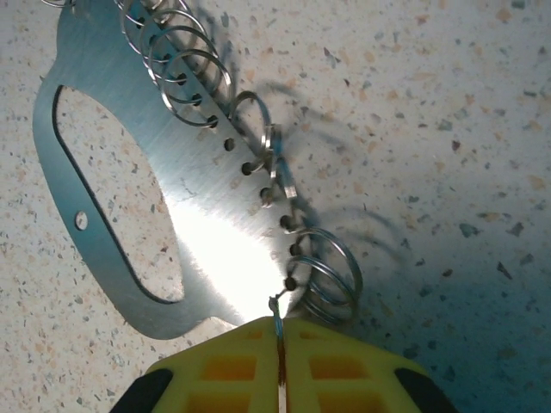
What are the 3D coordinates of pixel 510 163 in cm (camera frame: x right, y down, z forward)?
(5.5, -1.1, 7.8)

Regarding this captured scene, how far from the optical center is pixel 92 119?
13.4 centimetres

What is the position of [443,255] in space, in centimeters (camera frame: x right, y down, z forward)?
(4.2, 1.1, 8.3)

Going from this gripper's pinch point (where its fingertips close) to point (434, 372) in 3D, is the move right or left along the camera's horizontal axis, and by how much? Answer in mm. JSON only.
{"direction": "right", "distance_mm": 38}

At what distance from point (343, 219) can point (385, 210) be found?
1.2 centimetres

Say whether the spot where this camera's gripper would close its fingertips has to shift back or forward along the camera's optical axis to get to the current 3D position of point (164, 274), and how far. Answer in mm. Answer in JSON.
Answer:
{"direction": "forward", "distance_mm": 24}

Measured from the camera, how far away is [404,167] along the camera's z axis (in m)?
0.088

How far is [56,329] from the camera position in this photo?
0.454ft

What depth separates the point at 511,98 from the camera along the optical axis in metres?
0.079

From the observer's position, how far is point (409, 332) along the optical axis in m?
0.086

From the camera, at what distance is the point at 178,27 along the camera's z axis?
114 millimetres

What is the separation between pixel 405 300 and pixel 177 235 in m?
0.074

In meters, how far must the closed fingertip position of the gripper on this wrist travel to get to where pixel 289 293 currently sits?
0.012

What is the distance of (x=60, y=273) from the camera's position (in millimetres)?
138

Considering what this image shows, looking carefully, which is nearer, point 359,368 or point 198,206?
point 359,368

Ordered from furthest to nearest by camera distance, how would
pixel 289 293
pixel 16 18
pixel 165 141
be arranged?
1. pixel 16 18
2. pixel 165 141
3. pixel 289 293

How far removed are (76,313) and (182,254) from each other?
59 mm

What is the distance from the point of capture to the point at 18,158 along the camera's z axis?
152mm

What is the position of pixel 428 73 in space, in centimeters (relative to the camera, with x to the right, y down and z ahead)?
(3.9, -3.5, 8.6)

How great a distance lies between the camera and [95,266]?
0.130 m

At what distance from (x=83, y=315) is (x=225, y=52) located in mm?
113

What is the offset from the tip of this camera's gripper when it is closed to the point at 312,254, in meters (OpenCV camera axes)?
(0.009, -0.022, 0.003)

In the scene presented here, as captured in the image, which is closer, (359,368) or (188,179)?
(359,368)

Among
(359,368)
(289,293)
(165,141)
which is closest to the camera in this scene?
(359,368)

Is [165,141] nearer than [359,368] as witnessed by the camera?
No

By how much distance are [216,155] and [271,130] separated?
2.1 centimetres

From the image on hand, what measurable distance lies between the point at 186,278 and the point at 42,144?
94mm
